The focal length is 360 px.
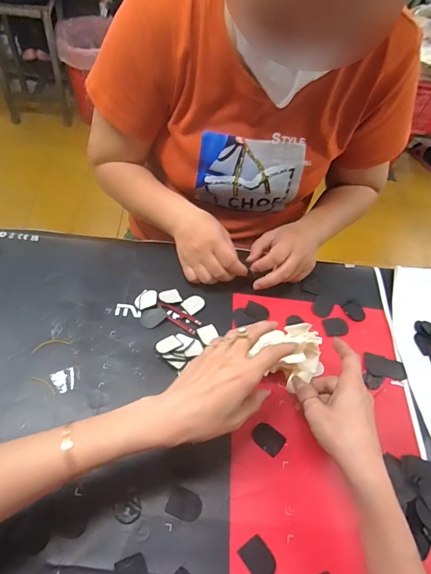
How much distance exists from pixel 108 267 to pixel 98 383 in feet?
0.574

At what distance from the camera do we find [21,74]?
1.730m

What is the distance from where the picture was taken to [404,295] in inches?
21.88

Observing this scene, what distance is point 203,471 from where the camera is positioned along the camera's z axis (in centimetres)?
36.9

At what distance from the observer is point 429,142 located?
205.6cm

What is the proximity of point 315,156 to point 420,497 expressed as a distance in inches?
17.41

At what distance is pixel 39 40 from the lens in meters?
1.677

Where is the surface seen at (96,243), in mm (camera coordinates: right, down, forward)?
(-179, -64, 541)

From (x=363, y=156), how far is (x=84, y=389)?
20.05 inches

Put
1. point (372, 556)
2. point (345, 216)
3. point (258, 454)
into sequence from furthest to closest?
point (345, 216) > point (258, 454) > point (372, 556)

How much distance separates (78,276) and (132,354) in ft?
0.472

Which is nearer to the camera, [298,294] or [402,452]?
[402,452]

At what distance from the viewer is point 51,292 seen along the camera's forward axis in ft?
1.557

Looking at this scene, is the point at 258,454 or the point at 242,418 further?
the point at 258,454

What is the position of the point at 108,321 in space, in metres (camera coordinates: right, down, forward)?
(-0.143, 0.047, 0.465)

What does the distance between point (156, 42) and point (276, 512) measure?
21.12 inches

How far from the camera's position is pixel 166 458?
37.0 centimetres

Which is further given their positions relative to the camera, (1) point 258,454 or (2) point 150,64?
(2) point 150,64

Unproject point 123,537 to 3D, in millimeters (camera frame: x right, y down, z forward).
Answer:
(-88, 242, 320)

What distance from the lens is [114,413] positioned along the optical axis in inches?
11.75

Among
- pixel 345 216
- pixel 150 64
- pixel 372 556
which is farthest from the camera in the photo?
pixel 345 216

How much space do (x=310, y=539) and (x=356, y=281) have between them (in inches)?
14.24

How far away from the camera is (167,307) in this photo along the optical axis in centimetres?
48.4
